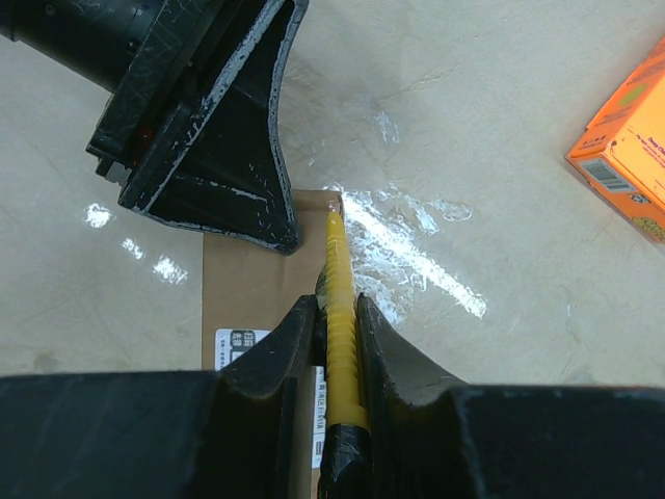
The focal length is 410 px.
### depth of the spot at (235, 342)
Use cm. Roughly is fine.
21 centimeters

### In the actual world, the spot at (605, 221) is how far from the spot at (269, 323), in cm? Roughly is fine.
26 centimeters

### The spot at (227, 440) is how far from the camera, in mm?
41 millimeters

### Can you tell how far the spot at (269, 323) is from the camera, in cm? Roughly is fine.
22 centimeters

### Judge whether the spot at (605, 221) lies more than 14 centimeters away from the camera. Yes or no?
yes

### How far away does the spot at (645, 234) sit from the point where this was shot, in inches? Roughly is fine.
12 inches

